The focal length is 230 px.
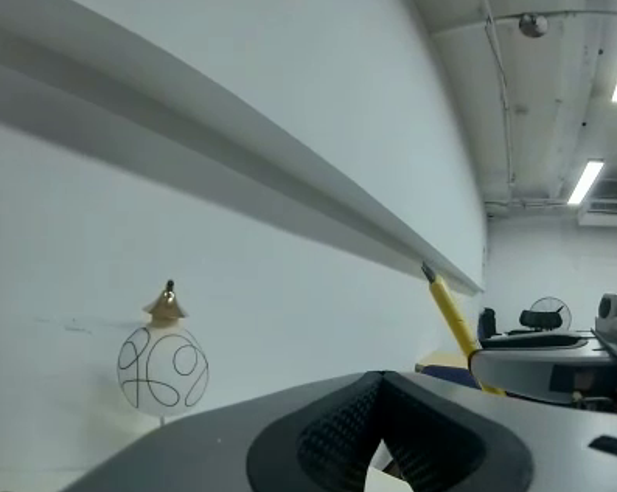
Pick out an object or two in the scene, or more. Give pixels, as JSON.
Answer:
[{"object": "utility knife", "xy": [446, 315]}]

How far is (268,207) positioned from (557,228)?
4.823m

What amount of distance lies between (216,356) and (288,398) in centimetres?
53.2

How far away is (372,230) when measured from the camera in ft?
3.214

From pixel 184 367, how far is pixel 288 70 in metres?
0.554

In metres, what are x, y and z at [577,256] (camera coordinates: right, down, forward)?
(4.388, 0.113, 2.250)

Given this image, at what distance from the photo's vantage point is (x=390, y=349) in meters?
1.115

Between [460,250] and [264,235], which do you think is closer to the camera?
[264,235]

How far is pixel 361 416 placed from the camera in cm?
7.8

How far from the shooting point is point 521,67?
4.047 feet

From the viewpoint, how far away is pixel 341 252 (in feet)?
2.742

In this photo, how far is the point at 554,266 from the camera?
2.528 meters

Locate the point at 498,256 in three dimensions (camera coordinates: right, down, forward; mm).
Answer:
(3387, 163, 3316)

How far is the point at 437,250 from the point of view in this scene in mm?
1174

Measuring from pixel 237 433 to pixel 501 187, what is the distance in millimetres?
4077

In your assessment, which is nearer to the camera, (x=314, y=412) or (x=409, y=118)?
(x=314, y=412)

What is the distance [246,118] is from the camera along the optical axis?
444 mm

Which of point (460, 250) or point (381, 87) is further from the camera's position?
point (460, 250)
